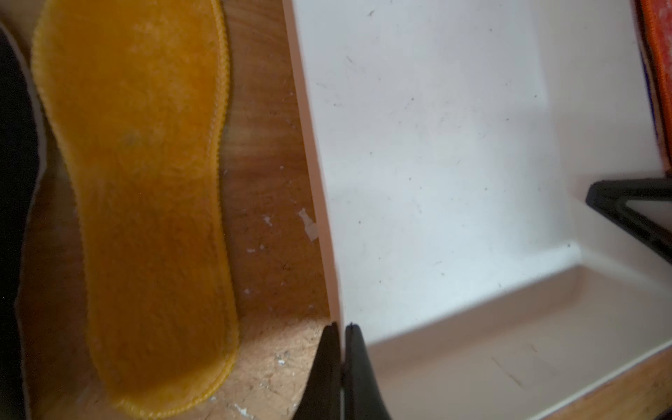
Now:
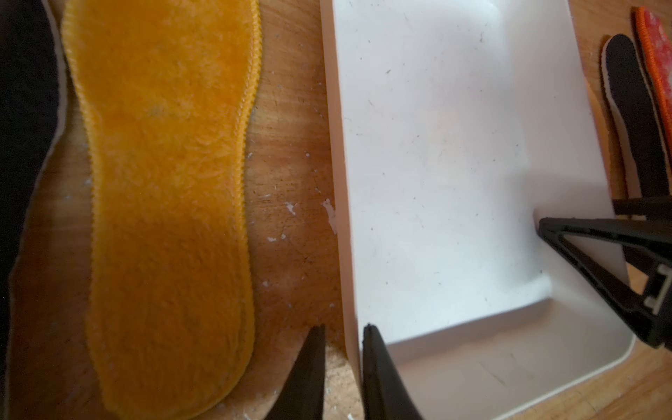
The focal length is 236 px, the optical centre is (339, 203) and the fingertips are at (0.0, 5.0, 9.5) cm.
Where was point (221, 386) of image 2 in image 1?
[211, 383]
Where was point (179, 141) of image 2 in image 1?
[154, 168]
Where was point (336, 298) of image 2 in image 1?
[314, 299]
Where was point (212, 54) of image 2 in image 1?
[180, 78]
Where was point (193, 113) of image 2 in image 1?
[166, 139]
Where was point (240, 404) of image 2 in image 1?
[230, 395]
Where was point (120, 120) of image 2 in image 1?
[97, 153]
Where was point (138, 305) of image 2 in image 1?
[132, 319]
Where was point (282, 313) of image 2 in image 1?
[264, 316]
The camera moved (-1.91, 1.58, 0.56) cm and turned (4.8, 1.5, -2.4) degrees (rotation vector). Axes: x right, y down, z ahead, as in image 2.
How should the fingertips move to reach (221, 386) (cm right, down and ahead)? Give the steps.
Match in image 1: (211, 383)
Lens distortion: small
Without the rotation = (211, 383) rotated by (-4.8, -1.5, 2.4) degrees = (185, 413)
Shift in x = 185 − 221 = -36 px
Pixels from centre = 185 − 339 = -154 px
Depth = (focal length × move right − pixels from centre × move ahead) / shift = (236 × (-1.91) − (-154) × 0.56) / (-36) = (-450.76 − (-86.24)) / (-36) = -364.52 / (-36) = 10.1 cm
Right of the camera ≈ -5.1 cm
Down from the camera ≈ 7.4 cm
Offset = (right, down, depth) − fingertips = (-5.1, 7.4, 10.1) − (0.0, 5.0, 9.5) = (-5.1, 2.4, 0.6) cm
If I closed now, would that point be between the fingertips? no
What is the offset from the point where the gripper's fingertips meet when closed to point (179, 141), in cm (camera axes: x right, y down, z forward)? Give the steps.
Match in image 1: (154, 168)
Lens distortion: small
Without the rotation = (154, 168) rotated by (-4.8, -1.5, 2.4) degrees = (147, 180)
Shift in y = 180 − 141 = 39 px
Pixels from centre = 180 − 203 = -23 px
Depth = (focal length × move down − pixels from centre × move ahead) / shift = (236 × 1.58 − (-23) × 0.56) / 39 = (372.88 − (-12.88)) / 39 = 385.76 / 39 = 9.9 cm
Right of the camera ≈ -6.8 cm
Down from the camera ≈ -2.4 cm
Offset = (right, down, depth) − fingertips = (-6.8, -2.4, 9.9) − (0.0, 5.0, 9.5) = (-6.8, -7.4, 0.4) cm
If I closed now, would that point be between the fingertips? no
